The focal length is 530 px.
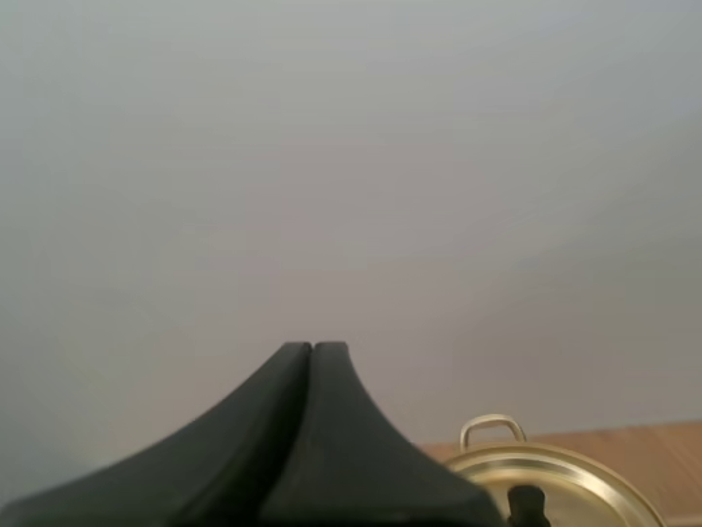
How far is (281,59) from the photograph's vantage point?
1.458 feet

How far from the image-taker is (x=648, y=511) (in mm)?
329

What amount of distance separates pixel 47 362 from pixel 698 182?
2.152ft

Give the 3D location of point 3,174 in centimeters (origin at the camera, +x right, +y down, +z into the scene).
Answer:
(-32.0, -8.3, 49.1)

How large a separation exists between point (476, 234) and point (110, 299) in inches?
14.20

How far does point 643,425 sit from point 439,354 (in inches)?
8.92

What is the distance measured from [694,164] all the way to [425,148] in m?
0.24

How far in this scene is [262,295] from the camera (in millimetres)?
514

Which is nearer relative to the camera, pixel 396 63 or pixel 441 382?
pixel 396 63

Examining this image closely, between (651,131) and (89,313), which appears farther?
(89,313)

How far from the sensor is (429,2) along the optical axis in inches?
16.64

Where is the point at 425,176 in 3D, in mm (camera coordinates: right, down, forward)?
(68, -78, 468)

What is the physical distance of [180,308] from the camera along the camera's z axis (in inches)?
20.62

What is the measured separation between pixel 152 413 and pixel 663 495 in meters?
0.49

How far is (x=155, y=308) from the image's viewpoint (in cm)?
52.6

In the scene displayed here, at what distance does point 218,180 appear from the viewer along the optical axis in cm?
48.1

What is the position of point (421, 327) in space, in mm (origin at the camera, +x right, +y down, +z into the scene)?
(69, 62, 512)

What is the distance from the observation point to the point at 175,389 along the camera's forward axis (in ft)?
1.81

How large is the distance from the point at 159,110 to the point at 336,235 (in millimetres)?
192

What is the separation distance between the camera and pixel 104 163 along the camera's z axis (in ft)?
1.58

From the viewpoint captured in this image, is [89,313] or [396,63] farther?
[89,313]
